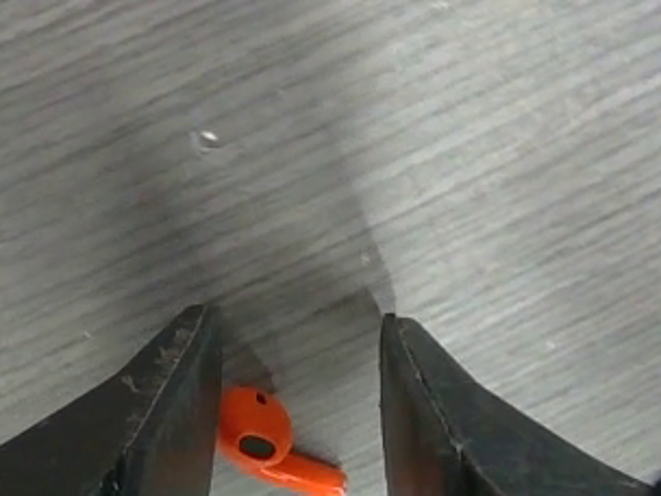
How far into the scene is point (x=464, y=251), counting from the camera? Answer in millimeters. Digits only.
156
How far would I have to move to get from point (x=90, y=122) to point (x=181, y=353) in a straight line? Answer in millimeters. Digits only.
44
Measure the straight-line distance from point (x=464, y=251) to point (x=290, y=488). Answer in millimeters. Digits only.
54
Judging by depth only, is point (x=129, y=116) nearer to the viewer than point (x=181, y=353)? Return a boolean.
False
Which is nearer to us in this shot, point (x=90, y=122) or point (x=290, y=488)?
point (x=90, y=122)
How far is point (x=175, y=83) from where the picture was taken? Answer in millimeters. Digits only.
138
What depth does the camera see point (x=425, y=177) at? Answer in millimeters. Digits only.
150
